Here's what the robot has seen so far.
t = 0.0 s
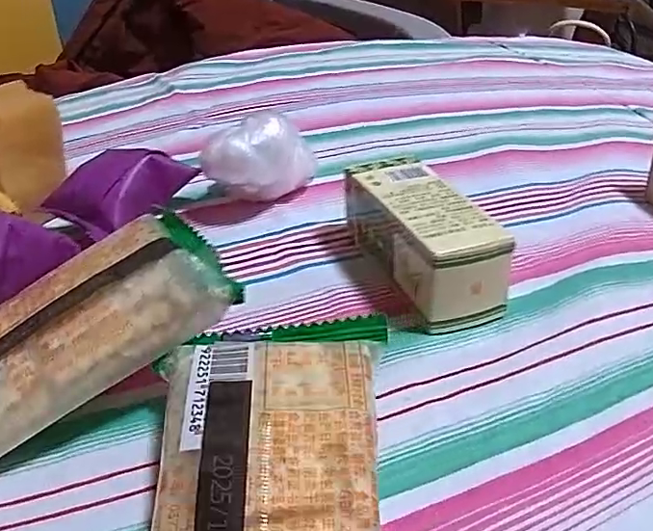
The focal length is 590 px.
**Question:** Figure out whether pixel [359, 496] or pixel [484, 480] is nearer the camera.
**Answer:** pixel [359, 496]

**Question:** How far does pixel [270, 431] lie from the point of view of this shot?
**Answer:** 122 mm

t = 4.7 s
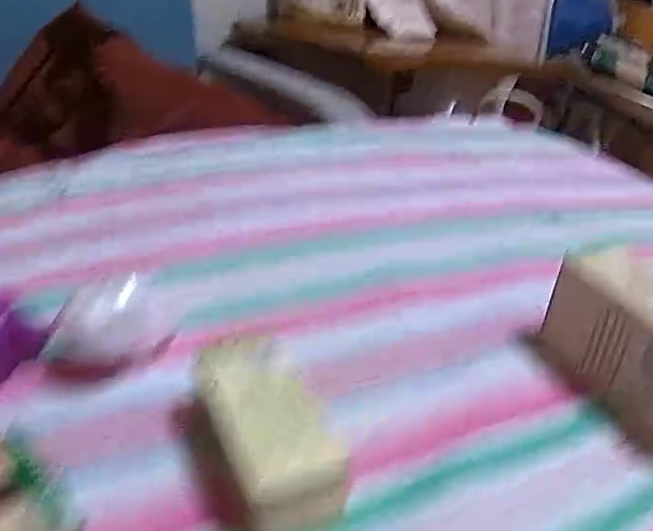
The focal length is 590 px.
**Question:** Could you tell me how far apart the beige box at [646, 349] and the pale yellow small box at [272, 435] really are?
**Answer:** 163 mm

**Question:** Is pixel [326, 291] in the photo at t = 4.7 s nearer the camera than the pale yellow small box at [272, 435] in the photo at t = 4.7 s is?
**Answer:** no

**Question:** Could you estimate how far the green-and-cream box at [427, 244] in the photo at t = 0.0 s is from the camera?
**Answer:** 179 mm

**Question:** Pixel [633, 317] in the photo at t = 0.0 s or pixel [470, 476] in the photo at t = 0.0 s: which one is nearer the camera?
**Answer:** pixel [470, 476] in the photo at t = 0.0 s

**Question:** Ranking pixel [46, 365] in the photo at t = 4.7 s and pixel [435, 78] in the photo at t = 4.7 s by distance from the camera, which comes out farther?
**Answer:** pixel [435, 78] in the photo at t = 4.7 s

